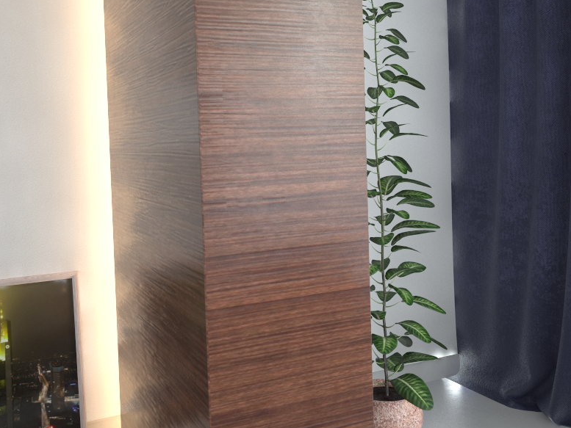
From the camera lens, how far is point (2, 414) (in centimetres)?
241

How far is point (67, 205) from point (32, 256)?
0.22 m

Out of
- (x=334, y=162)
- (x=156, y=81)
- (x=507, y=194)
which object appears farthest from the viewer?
(x=507, y=194)

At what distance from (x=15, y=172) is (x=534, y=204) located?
2048 millimetres

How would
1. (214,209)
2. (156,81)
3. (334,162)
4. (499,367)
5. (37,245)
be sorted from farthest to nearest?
1. (499,367)
2. (37,245)
3. (156,81)
4. (334,162)
5. (214,209)

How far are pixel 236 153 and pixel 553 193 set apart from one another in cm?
162

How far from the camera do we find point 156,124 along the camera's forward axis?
180 cm

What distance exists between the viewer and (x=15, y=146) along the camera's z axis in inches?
93.8

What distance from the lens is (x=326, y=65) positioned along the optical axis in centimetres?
161

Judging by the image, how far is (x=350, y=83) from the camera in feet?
5.41

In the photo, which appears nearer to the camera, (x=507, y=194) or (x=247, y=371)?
(x=247, y=371)

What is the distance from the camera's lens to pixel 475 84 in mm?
2922

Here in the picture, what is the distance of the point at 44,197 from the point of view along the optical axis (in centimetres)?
244

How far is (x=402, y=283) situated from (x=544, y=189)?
2.59 ft

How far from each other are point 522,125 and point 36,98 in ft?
6.44

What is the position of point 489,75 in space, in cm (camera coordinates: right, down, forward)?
(92, -62, 289)

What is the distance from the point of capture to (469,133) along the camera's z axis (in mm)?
2983

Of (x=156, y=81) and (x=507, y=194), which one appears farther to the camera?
(x=507, y=194)

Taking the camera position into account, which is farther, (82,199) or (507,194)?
(507,194)

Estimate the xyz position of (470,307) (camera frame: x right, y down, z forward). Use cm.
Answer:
(88, 44, 312)

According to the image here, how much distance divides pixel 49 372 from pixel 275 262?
4.33ft

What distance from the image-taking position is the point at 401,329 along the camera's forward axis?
309cm

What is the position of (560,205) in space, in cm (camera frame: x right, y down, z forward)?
(110, -4, 262)
